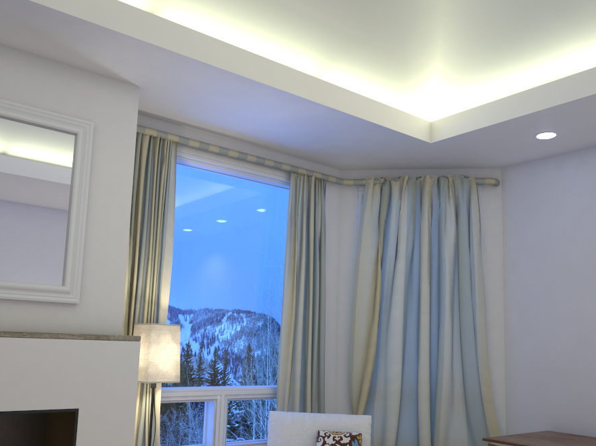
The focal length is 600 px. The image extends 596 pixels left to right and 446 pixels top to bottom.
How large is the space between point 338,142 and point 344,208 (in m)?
0.72

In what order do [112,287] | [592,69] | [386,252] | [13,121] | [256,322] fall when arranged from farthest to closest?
[386,252] → [256,322] → [592,69] → [112,287] → [13,121]

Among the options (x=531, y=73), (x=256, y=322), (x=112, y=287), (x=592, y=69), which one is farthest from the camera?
(x=256, y=322)

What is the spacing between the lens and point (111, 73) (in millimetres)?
3190

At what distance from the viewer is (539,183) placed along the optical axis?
436cm

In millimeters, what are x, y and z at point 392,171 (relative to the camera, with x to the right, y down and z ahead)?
(741, -403, 4742)

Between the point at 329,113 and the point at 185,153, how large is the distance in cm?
98

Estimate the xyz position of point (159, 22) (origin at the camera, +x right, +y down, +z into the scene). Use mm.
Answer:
(-663, -956, 2909)

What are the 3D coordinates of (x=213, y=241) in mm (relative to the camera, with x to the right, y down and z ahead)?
(-573, 127, 4048)

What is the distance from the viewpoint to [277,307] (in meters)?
4.31

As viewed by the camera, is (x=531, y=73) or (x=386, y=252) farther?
(x=386, y=252)

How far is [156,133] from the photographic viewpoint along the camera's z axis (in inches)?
146

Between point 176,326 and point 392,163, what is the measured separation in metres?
2.16

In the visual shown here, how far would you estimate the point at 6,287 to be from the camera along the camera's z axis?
2.73m

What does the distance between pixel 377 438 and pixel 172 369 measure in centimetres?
180

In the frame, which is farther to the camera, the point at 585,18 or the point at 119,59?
the point at 585,18

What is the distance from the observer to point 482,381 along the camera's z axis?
4.27m

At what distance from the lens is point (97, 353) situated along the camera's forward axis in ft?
9.46

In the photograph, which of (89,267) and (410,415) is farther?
(410,415)

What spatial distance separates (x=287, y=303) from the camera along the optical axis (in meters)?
4.19

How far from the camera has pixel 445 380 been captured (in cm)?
424

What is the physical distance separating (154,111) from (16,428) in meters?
1.96

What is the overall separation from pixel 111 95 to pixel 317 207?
5.88 feet
